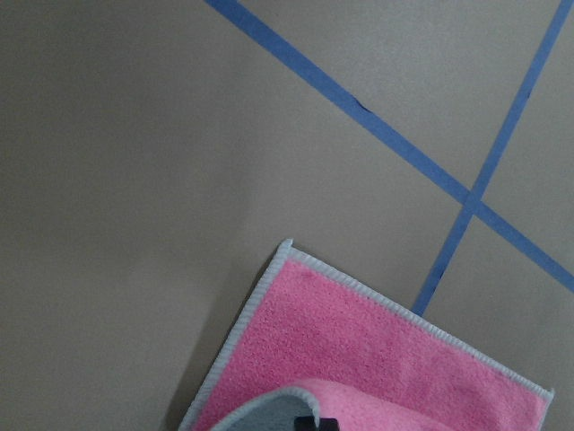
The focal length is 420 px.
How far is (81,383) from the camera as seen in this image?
192 mm

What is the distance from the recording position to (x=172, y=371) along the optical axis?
206 millimetres

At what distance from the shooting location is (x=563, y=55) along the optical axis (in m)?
0.283

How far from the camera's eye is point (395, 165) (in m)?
0.241

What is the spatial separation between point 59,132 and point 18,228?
4.5 centimetres

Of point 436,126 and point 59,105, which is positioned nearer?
point 59,105

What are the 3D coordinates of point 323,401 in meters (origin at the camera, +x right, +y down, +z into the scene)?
(0.016, 0.082, 0.186)

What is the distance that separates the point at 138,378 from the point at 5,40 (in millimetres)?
160

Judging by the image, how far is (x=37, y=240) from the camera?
0.181 m

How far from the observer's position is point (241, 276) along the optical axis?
0.702 feet

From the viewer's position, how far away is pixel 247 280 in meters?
0.215

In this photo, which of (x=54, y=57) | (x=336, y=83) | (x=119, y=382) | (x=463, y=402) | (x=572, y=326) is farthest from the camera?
(x=572, y=326)

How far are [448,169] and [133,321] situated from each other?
0.198 m

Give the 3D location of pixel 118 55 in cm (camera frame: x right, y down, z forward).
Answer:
(-7.5, -7.2, 18.6)

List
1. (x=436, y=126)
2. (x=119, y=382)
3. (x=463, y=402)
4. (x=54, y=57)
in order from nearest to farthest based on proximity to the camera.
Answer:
(x=54, y=57) → (x=119, y=382) → (x=436, y=126) → (x=463, y=402)

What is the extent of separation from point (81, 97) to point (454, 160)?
20.8cm

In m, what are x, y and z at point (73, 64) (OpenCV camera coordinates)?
(-0.093, -0.066, 0.180)

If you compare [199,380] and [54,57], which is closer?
[54,57]

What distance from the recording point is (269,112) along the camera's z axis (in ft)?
0.698

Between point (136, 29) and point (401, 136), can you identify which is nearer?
point (136, 29)

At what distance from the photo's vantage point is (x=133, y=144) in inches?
7.53

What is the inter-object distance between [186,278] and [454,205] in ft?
0.547

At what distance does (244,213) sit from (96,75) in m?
0.091
